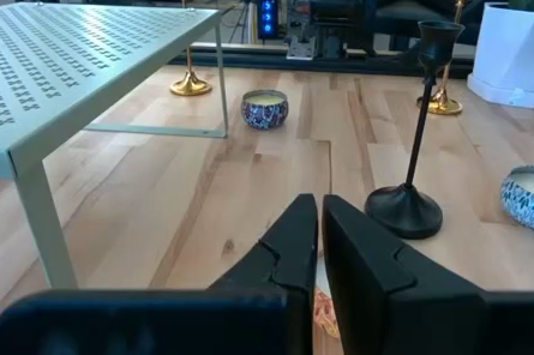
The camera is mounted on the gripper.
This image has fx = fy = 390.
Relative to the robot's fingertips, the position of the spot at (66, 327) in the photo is lower.
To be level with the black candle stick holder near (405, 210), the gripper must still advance 7.9 inches.
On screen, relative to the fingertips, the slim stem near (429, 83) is higher.
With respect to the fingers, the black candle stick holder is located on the right.
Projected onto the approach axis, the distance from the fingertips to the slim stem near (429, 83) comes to 7.9 inches.
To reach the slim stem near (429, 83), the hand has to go right.
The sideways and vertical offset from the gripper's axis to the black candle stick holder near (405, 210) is 3.7 inches to the right and 4.5 inches down.
